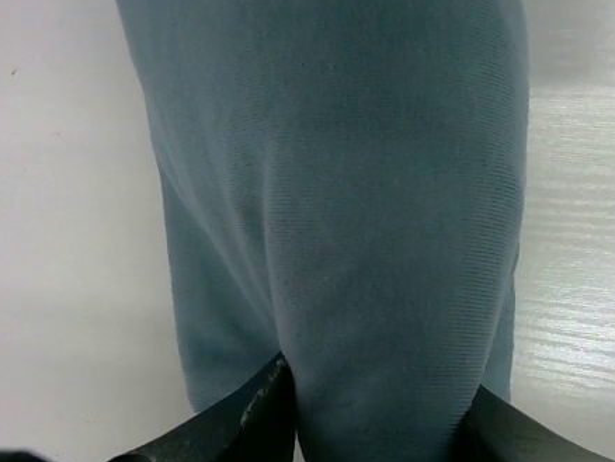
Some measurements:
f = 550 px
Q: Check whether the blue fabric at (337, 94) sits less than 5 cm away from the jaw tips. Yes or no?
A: No
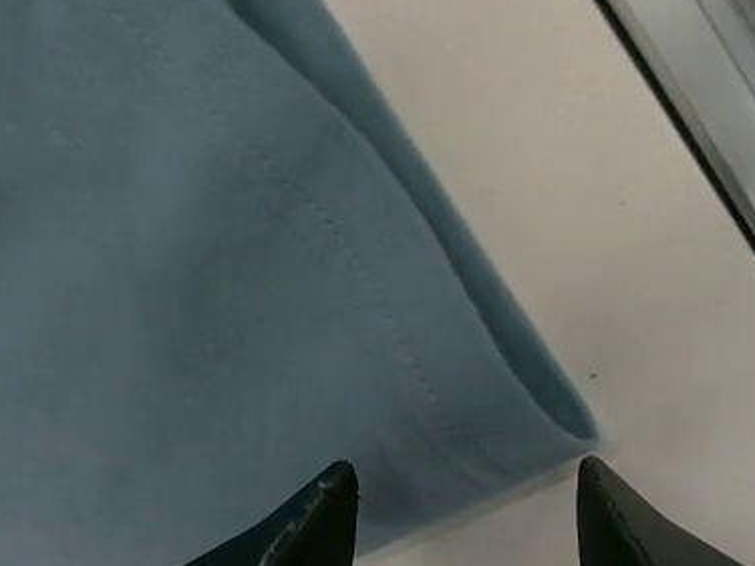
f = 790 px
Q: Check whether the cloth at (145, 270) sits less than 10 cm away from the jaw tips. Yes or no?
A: Yes
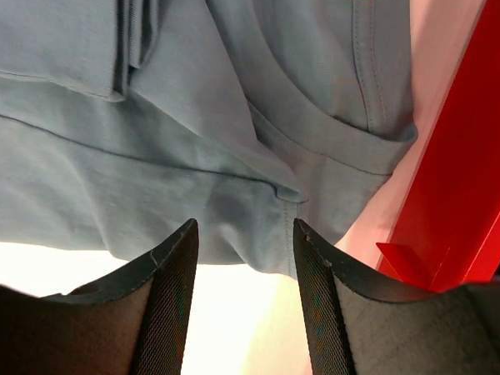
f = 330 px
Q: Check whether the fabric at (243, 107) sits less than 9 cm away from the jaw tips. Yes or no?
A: Yes
